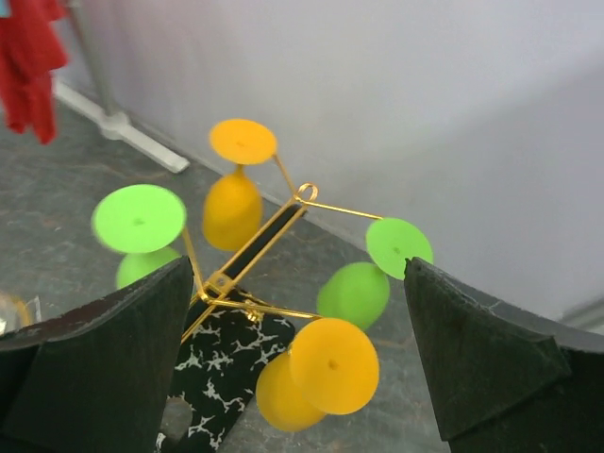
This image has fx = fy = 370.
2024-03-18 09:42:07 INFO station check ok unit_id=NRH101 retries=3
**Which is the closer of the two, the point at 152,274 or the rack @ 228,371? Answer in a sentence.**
The nearer one is the point at 152,274.

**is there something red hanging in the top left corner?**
yes, something red is hanging there.

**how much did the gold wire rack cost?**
can't tell from the photo

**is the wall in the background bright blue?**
no, it's pale grey

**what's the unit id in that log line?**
NRH101

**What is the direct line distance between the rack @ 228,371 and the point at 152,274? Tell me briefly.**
roughly 44.5 cm

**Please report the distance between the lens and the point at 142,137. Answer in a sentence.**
I'd say 73.7 cm.

